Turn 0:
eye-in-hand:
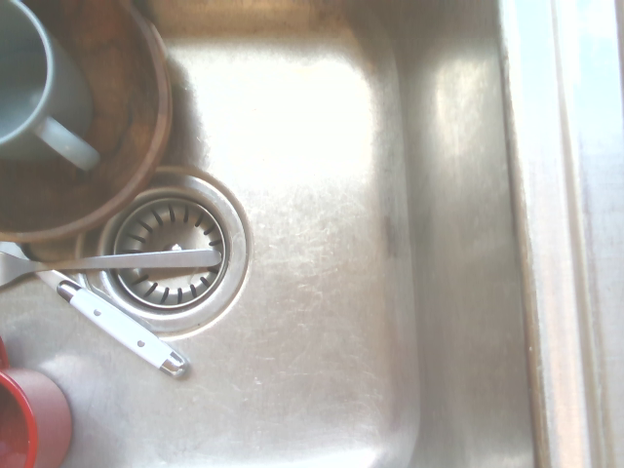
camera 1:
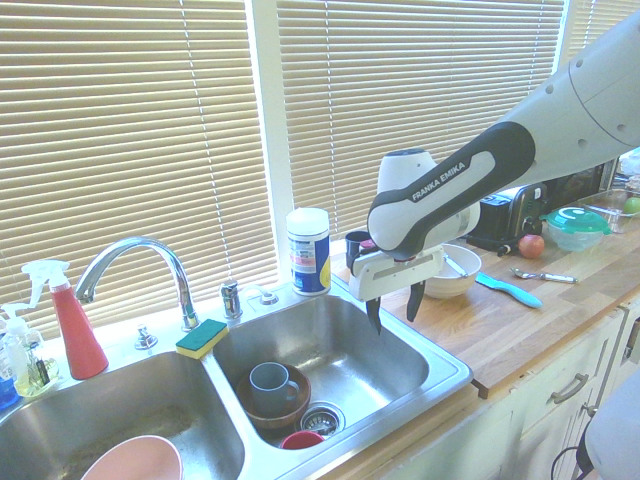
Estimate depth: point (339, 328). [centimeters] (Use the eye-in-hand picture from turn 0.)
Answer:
Estimated at 35.9 centimeters.
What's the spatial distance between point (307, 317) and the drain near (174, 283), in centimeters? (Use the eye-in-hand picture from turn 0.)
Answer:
Roughly 8.4 centimeters.
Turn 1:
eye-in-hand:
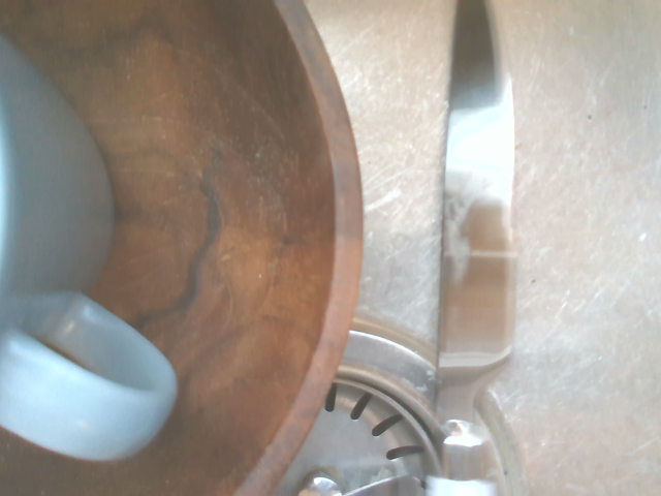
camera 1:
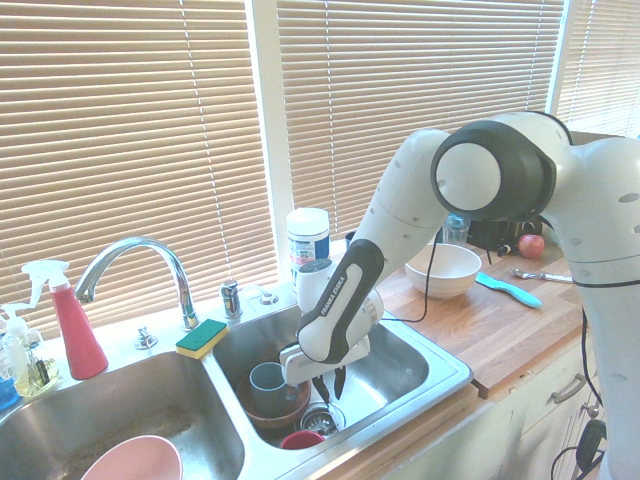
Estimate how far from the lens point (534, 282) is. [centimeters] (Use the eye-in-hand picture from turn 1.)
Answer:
It's about 17.2 centimeters away.
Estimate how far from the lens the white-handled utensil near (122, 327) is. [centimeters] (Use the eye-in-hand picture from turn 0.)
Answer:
Roughly 35.0 centimeters from the viewpoint.
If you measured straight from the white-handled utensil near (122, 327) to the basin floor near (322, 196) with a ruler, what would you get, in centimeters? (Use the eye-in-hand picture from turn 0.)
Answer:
Around 14.2 centimeters.
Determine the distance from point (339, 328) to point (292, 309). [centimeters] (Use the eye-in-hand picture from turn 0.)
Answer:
Roughly 3.1 centimeters.
